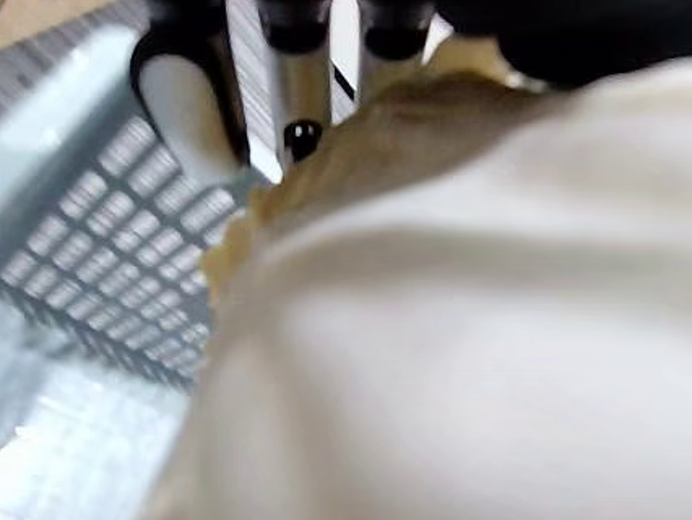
(1) What depth would a depth sensor at the camera report for point 275,303, in metres? Number only.
Solution: 0.064
(2) Estimate the camera's range to point 389,488. [metres] Number only.
Solution: 0.043
(3) Relative to the camera, is point 392,109 farther off than point 606,95? (Y/N)
Solution: Y
(4) If I'm looking through this camera, how far away is point 624,25, in metres? Number only.
Solution: 0.063
(5) What's the range from the camera to point 166,103, in metres? Number only.
Solution: 0.086
(6) From where this photo was taken, how far away is point 548,286, in metres? Number only.
Solution: 0.051
